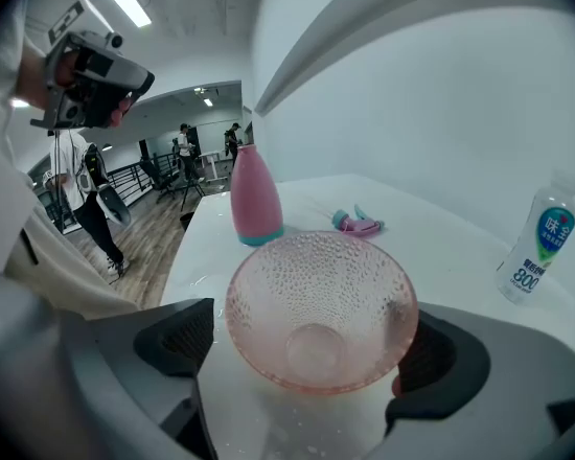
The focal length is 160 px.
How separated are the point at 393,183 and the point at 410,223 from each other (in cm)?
32.6

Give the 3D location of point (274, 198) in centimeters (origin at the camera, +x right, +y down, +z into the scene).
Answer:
(-2.1, -5.0, 24.7)

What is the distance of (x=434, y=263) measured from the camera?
0.546ft

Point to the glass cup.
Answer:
[322, 295]

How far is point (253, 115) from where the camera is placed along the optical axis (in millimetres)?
2708

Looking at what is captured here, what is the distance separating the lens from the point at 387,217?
27.2cm

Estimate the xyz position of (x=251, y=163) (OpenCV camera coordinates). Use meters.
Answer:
(-0.051, -0.093, 0.211)

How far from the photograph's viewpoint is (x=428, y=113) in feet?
0.94

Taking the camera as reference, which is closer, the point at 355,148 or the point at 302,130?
the point at 355,148

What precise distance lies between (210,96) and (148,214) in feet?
14.71

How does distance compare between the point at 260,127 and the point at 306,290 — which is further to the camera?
the point at 260,127

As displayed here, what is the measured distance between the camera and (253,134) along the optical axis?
295.8 centimetres

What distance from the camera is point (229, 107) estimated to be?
471.9cm

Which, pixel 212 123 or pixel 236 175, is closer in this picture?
pixel 236 175

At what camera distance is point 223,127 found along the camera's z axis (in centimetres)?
493.5

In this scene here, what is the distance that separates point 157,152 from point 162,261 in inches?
192.06

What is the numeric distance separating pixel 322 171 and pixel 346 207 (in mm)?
780

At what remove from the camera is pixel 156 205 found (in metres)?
3.03
